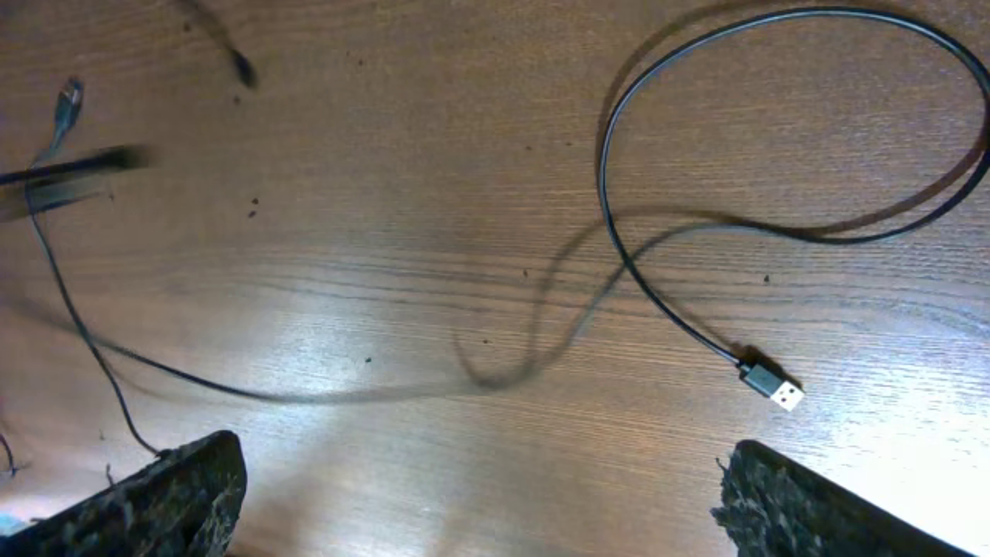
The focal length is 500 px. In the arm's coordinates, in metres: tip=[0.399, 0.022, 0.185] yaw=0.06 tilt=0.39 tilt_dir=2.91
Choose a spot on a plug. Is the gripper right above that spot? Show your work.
Plug: at (764, 376)
Spot straight below the gripper: (627, 237)
Error right in the image ≈ 0.075 m
Error up in the image ≈ -0.065 m
Image right, in the arm's axes = (cos(yaw), sin(yaw)) = (cos(0.06), sin(0.06)) = (0.998, 0.060)
Image up, in the arm's axes = (-sin(yaw), cos(yaw)) = (-0.060, 0.998)
Move = error right × image right + error up × image up = 0.075 × (0.998, 0.060) + (-0.065) × (-0.060, 0.998) = (0.079, -0.060) m
Goal = tip + move = (0.399, 0.022) + (0.079, -0.060) = (0.478, -0.038) m
Distance to move = √(0.079² + (-0.060)²) = 0.099 m
Lined up (within 0.02 m)? 0.099 ≥ 0.02, so no
